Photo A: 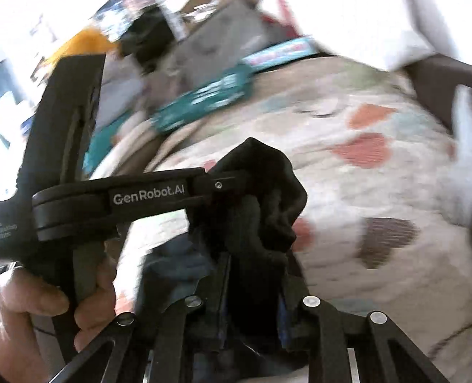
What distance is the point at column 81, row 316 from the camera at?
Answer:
91 millimeters
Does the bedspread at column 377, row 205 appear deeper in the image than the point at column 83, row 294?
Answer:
yes
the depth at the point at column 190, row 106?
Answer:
602 millimeters
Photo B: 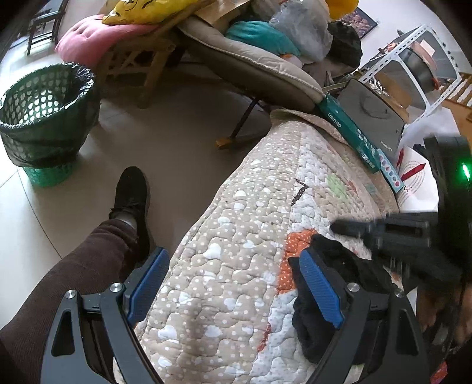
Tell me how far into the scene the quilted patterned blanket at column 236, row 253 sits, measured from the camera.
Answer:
167 millimeters
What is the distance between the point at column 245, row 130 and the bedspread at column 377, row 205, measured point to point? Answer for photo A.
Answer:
361 millimeters
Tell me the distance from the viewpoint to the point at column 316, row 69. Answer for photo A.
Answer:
505 millimeters
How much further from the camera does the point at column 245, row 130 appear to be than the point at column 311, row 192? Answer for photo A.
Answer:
208 millimeters
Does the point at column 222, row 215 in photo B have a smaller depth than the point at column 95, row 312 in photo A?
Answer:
no
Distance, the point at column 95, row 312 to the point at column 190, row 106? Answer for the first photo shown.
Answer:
596 millimeters
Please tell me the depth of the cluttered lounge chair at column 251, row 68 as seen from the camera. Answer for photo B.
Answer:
415 millimeters
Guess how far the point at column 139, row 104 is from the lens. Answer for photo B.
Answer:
593 millimeters
